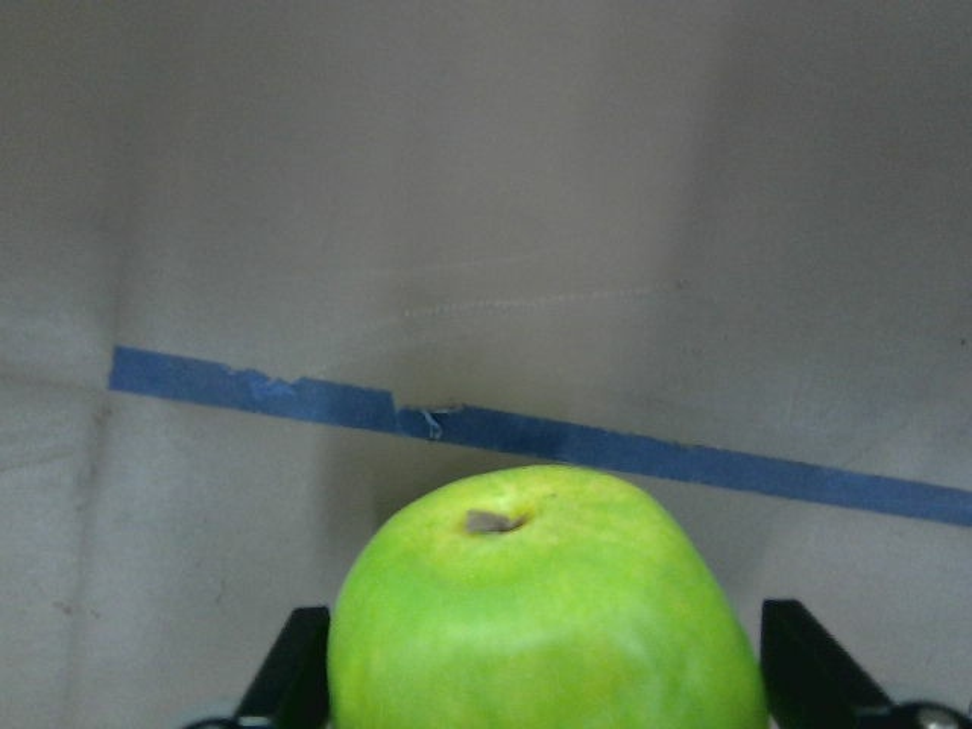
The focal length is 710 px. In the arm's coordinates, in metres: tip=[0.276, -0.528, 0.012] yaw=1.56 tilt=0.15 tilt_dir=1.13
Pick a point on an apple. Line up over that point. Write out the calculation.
Apple: pixel (532, 596)
Going straight down, the gripper lands at: (527, 585)
Gap right in the image ~ -0.008 m
Gap up in the image ~ 0.025 m
Image right, in the arm's axes = (cos(yaw), sin(yaw)) = (cos(1.56), sin(1.56)) = (0.011, 1.000)
Image up, in the arm's axes = (-sin(yaw), cos(yaw)) = (-1.000, 0.011)
Move = gap right * image right + gap up * image up = -0.008 * (0.011, 1.000) + 0.025 * (-1.000, 0.011) = (-0.025, -0.008) m
Goal = tip + move = (0.276, -0.528) + (-0.025, -0.008) = (0.251, -0.536) m
Distance to move = sqrt((-0.025)**2 + (-0.008)**2) = 0.026 m
Lined up already (within 0.02 m)? 0.026 >= 0.02, so no
